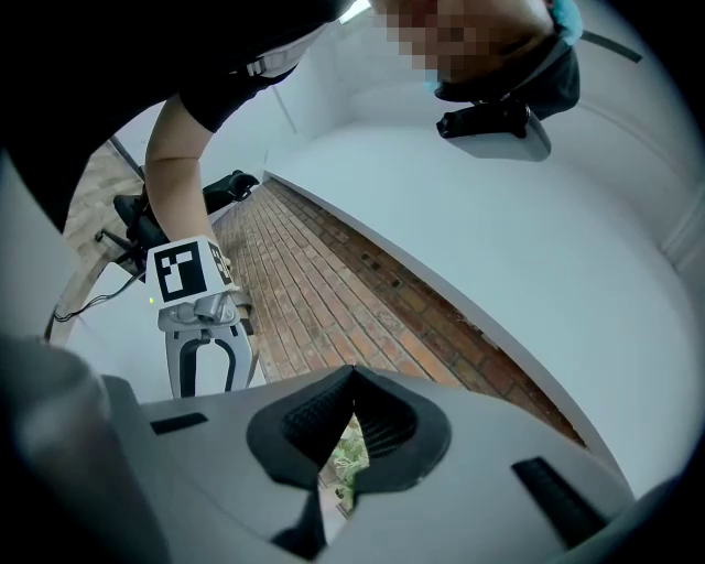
The point at (500, 364) has a depth from the camera of 36 centimeters.
Of the point at (335, 128) and the point at (336, 167), the one sitting further away is the point at (335, 128).
The point at (221, 226) lies at roughly 158 centimeters from the camera.
The point at (435, 371) sits 42 centimeters from the camera.
The camera is separated from the point at (262, 225) by 119 centimeters.
In camera coordinates, the point at (280, 150) has a depth of 186 centimeters.
